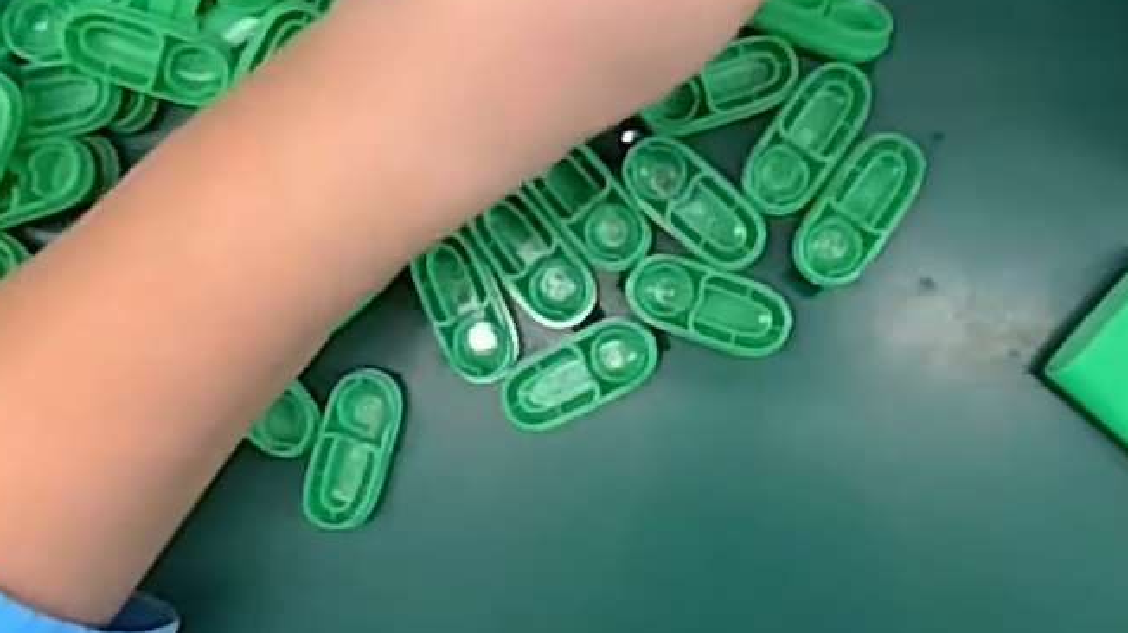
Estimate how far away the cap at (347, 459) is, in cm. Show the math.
Edge pixels: (378, 368), (327, 531)
Physical span ~ 3.6 cm
Apparent span = sqrt((378 - 327)**2 + (531 - 368)**2) = 171 px
Focal length ~ 1240 px
Depth = focal length * physical span / apparent span = 1240 * 3.6 / 171 = 26.1 cm
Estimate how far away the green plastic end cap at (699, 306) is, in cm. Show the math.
Edge pixels: (624, 283), (791, 331)
Physical span ~ 3.6 cm
Apparent span = sqrt((791 - 624)**2 + (331 - 283)**2) = 174 px
Depth = focal length * physical span / apparent span = 1240 * 3.6 / 174 = 25.7 cm
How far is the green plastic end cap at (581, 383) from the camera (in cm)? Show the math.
Edge pixels: (507, 414), (656, 335)
Physical span ~ 3.6 cm
Apparent span = sqrt((656 - 507)**2 + (414 - 335)**2) = 169 px
Depth = focal length * physical span / apparent span = 1240 * 3.6 / 169 = 26.4 cm
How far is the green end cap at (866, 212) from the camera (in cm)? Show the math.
Edge pixels: (910, 140), (804, 284)
Physical span ~ 3.7 cm
Apparent span = sqrt((910 - 804)**2 + (284 - 140)**2) = 179 px
Depth = focal length * physical span / apparent span = 1240 * 3.7 / 179 = 25.6 cm
